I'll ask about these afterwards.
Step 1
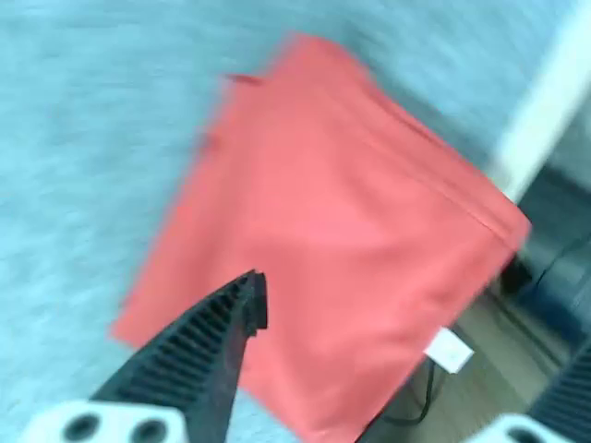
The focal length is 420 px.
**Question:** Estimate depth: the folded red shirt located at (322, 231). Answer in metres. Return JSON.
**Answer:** {"estimate_m": 0.223}

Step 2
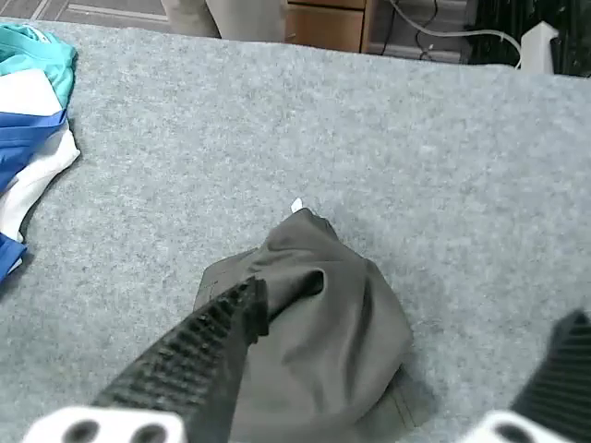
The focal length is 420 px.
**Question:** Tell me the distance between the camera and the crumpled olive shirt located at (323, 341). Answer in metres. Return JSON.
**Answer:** {"estimate_m": 0.307}

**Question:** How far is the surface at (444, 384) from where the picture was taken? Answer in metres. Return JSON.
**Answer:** {"estimate_m": 0.317}

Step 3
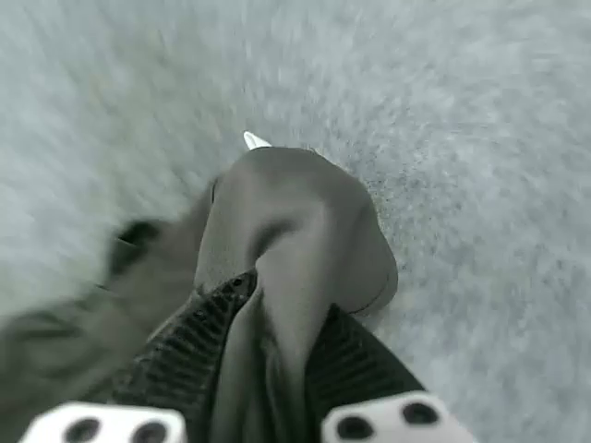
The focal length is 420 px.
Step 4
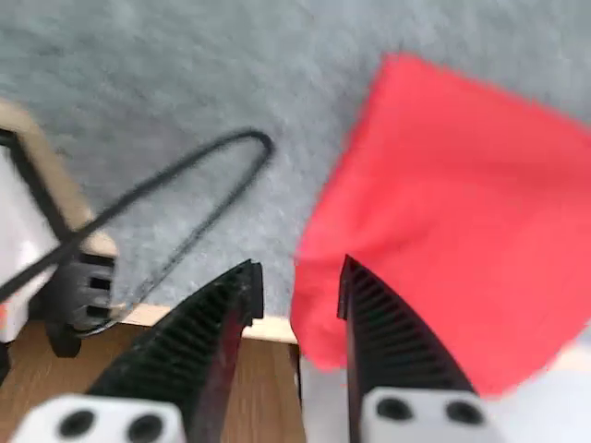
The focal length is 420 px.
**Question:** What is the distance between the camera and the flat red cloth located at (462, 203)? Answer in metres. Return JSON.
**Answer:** {"estimate_m": 0.198}

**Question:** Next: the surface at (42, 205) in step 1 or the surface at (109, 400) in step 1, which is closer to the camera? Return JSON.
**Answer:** {"estimate": "surface at (109, 400) in step 1"}

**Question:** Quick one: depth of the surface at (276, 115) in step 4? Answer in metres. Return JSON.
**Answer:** {"estimate_m": 0.171}

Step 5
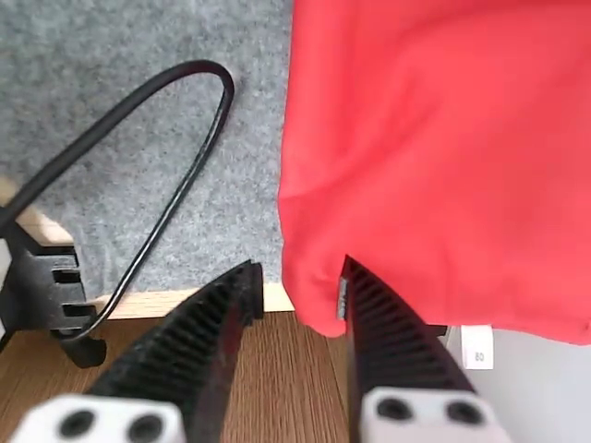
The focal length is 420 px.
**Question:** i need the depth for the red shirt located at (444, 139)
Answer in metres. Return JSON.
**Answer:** {"estimate_m": 0.149}

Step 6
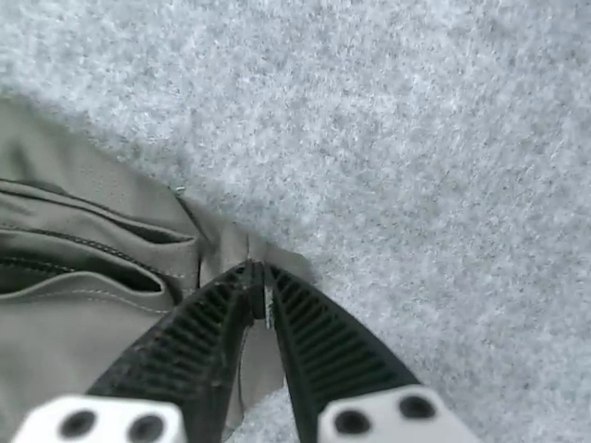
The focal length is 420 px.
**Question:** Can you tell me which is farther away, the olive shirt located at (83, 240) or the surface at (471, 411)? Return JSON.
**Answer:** {"estimate": "surface at (471, 411)"}

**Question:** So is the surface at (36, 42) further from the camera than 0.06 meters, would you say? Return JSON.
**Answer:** {"estimate": true}

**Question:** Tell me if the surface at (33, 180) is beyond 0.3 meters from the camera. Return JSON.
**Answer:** {"estimate": false}

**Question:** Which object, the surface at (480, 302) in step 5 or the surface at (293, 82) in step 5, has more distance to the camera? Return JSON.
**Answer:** {"estimate": "surface at (480, 302) in step 5"}

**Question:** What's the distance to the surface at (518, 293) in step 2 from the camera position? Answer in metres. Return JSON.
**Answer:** {"estimate_m": 0.331}

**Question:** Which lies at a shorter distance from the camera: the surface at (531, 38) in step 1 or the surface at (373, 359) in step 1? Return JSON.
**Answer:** {"estimate": "surface at (531, 38) in step 1"}

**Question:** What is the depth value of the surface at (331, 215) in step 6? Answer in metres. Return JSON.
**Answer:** {"estimate_m": 0.157}

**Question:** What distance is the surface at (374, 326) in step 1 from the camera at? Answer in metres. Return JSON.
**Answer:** {"estimate_m": 0.232}

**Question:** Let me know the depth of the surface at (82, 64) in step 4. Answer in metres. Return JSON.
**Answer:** {"estimate_m": 0.152}

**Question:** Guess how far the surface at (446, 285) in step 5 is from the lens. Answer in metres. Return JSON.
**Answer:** {"estimate_m": 0.165}

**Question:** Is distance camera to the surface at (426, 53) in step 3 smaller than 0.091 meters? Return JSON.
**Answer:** {"estimate": false}

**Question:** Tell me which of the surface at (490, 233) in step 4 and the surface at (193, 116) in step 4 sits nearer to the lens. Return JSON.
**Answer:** {"estimate": "surface at (193, 116) in step 4"}

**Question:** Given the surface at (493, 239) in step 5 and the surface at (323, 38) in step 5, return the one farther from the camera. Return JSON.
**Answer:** {"estimate": "surface at (493, 239) in step 5"}

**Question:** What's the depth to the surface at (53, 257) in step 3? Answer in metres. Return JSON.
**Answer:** {"estimate_m": 0.219}

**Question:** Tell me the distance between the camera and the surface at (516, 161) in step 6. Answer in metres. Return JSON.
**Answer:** {"estimate_m": 0.155}

